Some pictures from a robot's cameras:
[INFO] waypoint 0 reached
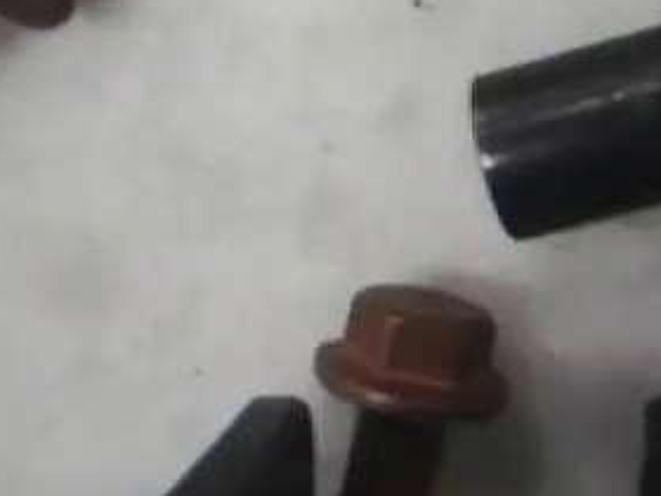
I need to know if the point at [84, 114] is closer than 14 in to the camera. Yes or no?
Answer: yes
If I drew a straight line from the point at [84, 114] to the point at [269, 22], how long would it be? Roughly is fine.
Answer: 1 in
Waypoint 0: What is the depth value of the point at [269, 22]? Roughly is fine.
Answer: 5 in
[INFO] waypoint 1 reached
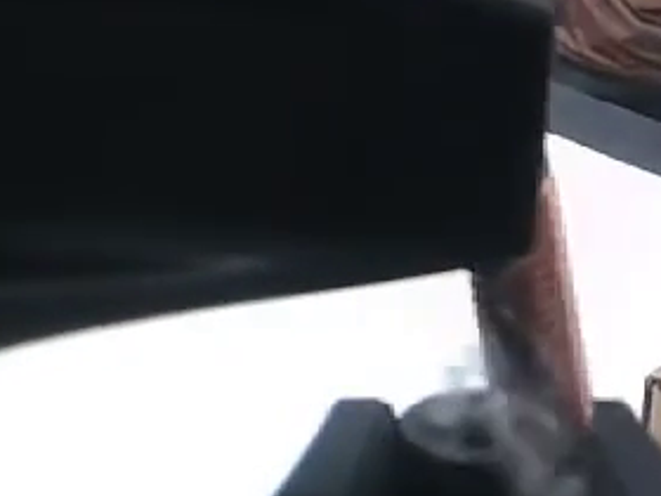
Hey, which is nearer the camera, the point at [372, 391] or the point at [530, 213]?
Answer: the point at [530, 213]
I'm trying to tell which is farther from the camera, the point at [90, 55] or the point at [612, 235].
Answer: the point at [612, 235]
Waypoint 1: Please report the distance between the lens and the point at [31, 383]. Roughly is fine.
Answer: 19 in
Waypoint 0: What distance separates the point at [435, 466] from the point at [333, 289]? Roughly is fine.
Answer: 1 in
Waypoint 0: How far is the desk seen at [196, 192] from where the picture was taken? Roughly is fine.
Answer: 5 in
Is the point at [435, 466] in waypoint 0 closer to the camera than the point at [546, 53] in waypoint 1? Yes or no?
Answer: no
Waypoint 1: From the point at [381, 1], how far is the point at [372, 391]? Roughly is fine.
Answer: 16 in
